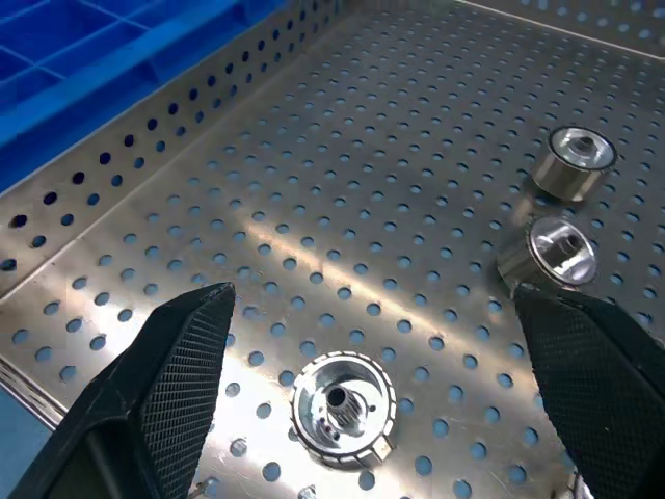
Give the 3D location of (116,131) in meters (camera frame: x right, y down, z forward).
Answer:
(-0.104, -0.058, 0.201)

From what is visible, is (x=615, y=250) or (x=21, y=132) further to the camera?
(x=615, y=250)

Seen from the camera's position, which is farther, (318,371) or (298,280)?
(298,280)

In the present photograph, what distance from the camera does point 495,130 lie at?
0.27 m

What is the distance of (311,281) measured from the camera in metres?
0.20

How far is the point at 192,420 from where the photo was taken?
0.08m

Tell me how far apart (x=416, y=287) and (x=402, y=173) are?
0.08 m

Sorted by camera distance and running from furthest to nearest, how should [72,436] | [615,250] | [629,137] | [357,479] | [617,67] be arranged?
[617,67]
[629,137]
[615,250]
[357,479]
[72,436]

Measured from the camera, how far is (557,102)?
28.5 cm

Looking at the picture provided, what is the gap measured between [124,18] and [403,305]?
0.23 metres

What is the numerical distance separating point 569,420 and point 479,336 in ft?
0.37

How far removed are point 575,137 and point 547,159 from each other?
20 mm

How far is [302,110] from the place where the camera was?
27.3cm

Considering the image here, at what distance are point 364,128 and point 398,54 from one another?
0.09 metres

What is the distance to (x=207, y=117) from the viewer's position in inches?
9.97

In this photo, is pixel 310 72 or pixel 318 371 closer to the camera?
pixel 318 371

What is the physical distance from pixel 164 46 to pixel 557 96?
258 mm

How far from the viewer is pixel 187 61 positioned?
0.22 meters

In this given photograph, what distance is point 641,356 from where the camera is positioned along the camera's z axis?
0.07 metres

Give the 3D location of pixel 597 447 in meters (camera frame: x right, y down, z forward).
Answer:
(0.047, 0.034, 0.071)

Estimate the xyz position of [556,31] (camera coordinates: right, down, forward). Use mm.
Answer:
(187, -180, 337)

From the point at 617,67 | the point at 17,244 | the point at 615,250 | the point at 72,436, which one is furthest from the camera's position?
the point at 617,67

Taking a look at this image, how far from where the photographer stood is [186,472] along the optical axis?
2.87 inches
